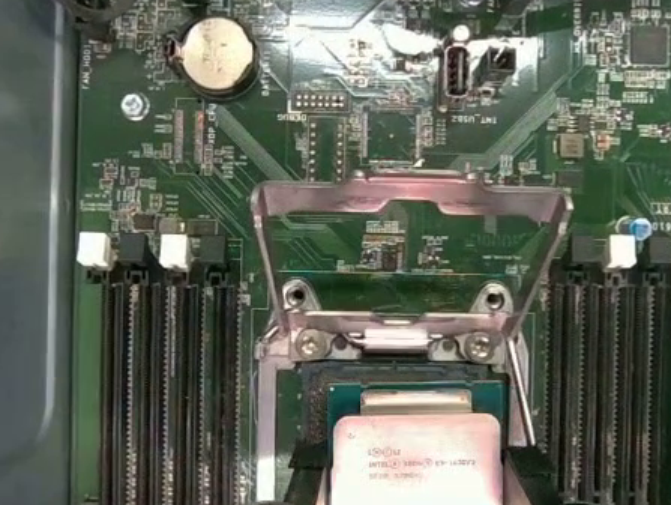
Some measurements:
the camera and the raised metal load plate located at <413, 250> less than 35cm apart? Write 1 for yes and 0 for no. 1
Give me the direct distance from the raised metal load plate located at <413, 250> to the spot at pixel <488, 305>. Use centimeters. Around 2.7cm.
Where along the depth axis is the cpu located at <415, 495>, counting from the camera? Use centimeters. The depth is 14.3cm.
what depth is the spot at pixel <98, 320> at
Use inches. I'd estimate 6.8in.
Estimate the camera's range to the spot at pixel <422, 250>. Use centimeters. Roughly 16.9cm from the viewpoint.
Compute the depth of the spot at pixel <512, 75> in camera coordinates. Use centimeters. 16.7cm or so.
